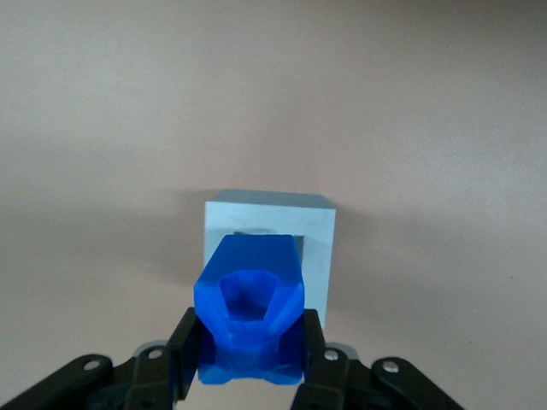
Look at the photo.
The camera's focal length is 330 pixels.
Operator: Depth of point (220,206) from the viewer (millimeters)? A rough figure will do.
Robot: It's about 226 millimeters away.
Operator: Point (426,48) — depth (millimeters)? A rough figure will do.
Robot: Close to 286 millimeters.
Operator: Given point (202,381) and point (320,201), return the one farther from the camera.
Robot: Point (320,201) is more distant.
Operator: How far would I have to move to get from point (426,48) to point (220,206) in a straight line (millimeters)? A rough figure will do.
Robot: I get 227 millimeters.
Operator: Tell me the distance from the viewpoint to point (360,334). Use millimeters. A rough figure will do.
Robot: Point (360,334) sits about 329 millimeters away.
Operator: What depth does the camera see point (348,284) at (millimeters)? A rough figure will do.
Robot: It's 320 millimeters away.
Operator: Can you estimate how far point (202,381) is from point (348,284) (millimeters)? A rough figure will do.
Robot: Close to 213 millimeters.
